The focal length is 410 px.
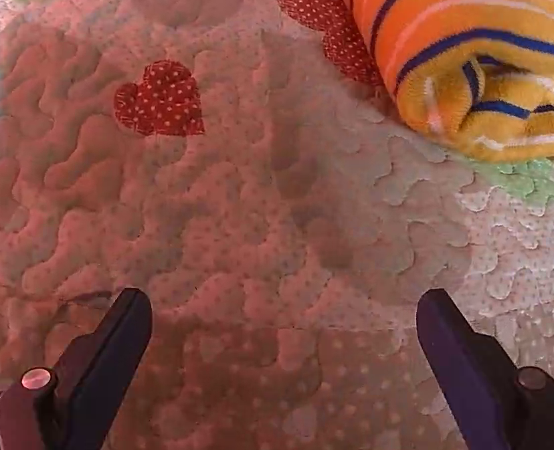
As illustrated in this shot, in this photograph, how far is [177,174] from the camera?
0.160 meters

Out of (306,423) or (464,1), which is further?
(464,1)

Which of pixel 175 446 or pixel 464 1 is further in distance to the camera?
pixel 464 1

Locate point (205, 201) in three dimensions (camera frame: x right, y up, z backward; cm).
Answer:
(-2.8, 0.9, -15.8)

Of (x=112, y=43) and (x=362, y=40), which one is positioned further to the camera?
(x=362, y=40)

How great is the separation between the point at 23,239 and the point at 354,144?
0.487 ft

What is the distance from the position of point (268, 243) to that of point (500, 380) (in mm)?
100

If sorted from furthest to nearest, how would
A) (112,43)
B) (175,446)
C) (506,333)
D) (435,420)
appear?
1. (112,43)
2. (506,333)
3. (435,420)
4. (175,446)

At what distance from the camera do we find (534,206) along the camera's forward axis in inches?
7.79

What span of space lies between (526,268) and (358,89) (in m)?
0.127

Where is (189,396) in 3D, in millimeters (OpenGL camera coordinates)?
(-29, -57, -126)

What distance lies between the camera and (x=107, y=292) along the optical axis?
135 millimetres

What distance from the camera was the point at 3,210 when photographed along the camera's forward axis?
136 millimetres

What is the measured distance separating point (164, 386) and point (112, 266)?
0.046 meters

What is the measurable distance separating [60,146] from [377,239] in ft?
0.454

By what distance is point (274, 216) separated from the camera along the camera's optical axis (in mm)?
162

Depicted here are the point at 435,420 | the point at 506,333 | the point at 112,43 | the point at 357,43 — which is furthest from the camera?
the point at 357,43

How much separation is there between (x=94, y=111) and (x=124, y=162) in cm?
3.1

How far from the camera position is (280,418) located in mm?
128

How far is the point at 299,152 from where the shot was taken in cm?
17.7

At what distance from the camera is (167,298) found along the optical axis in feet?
0.455

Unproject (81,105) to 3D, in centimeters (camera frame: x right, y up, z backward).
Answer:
(-8.8, 5.2, -16.4)

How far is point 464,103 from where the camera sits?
0.171m
